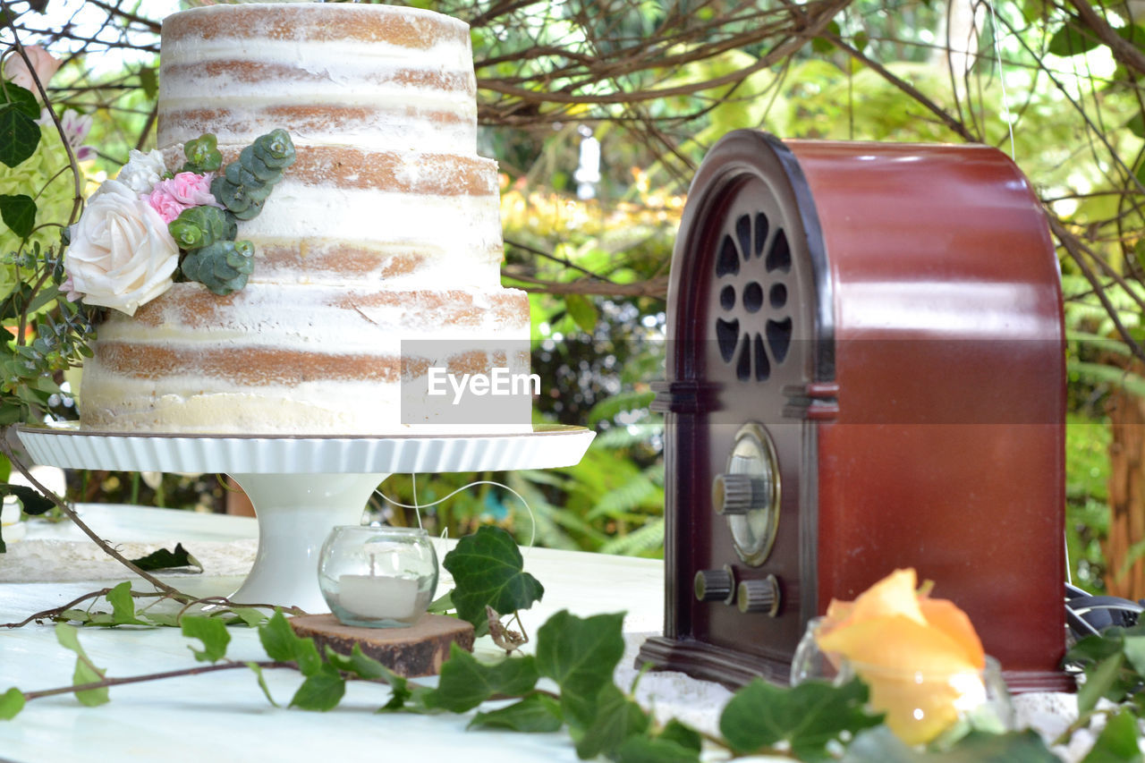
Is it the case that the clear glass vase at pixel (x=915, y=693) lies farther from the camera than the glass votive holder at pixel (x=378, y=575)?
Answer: No
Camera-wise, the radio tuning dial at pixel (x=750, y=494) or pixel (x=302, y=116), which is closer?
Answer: radio tuning dial at pixel (x=750, y=494)
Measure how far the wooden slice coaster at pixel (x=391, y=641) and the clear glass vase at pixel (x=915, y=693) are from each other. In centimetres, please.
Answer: 30.6
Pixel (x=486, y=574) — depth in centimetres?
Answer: 106.3
